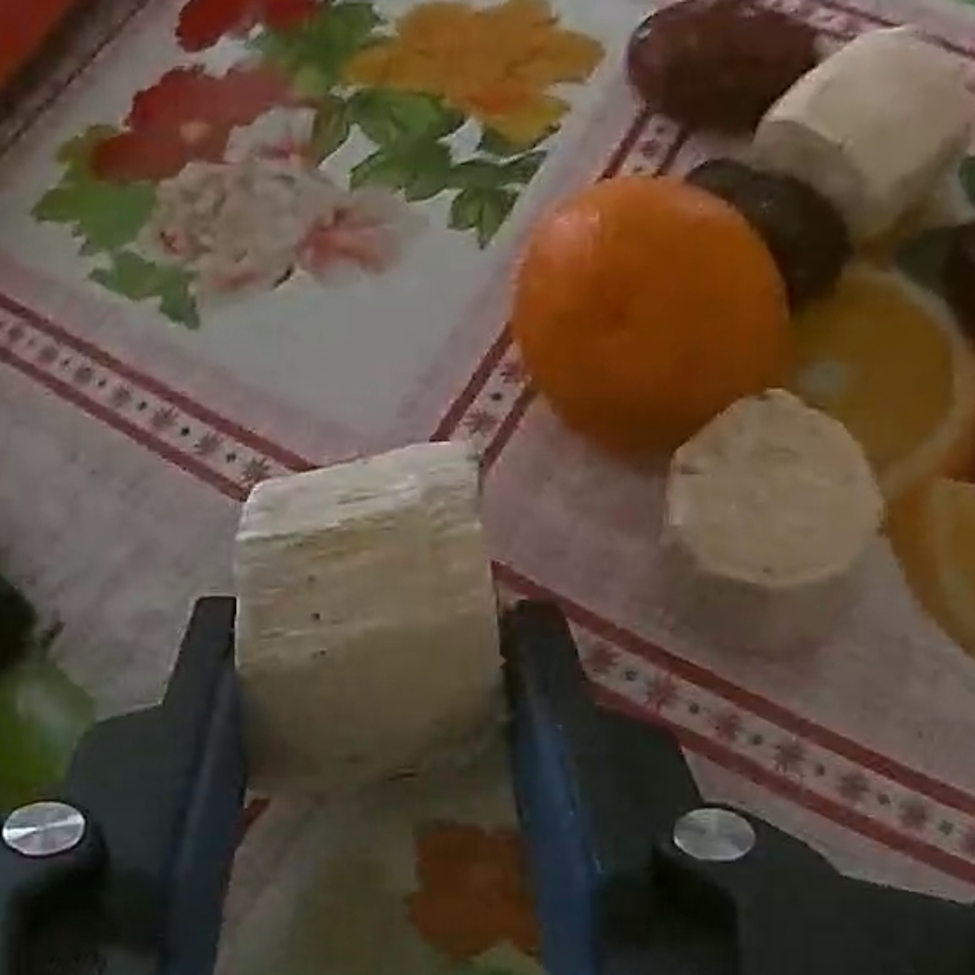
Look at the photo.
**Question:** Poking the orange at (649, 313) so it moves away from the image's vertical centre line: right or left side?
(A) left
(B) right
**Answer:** (A) left

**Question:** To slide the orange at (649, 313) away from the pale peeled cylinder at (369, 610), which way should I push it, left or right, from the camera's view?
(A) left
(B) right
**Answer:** (B) right

